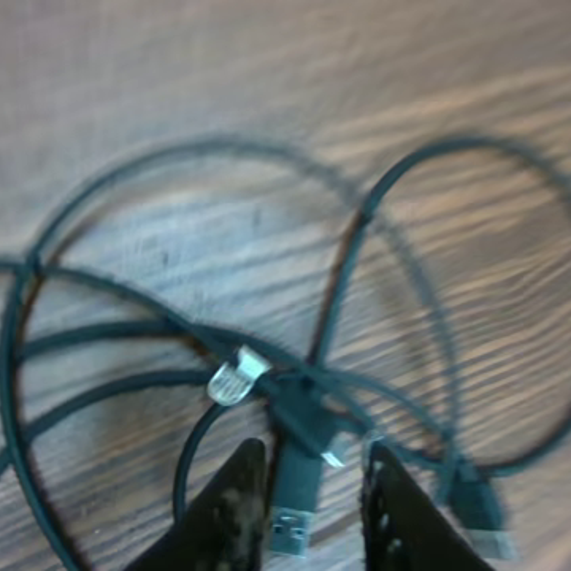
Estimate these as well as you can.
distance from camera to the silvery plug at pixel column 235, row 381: 5.5 in
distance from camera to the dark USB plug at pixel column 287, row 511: 5.6 in
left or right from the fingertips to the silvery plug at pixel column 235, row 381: left
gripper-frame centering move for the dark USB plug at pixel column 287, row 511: left by 0.3 in and down by 1.8 in
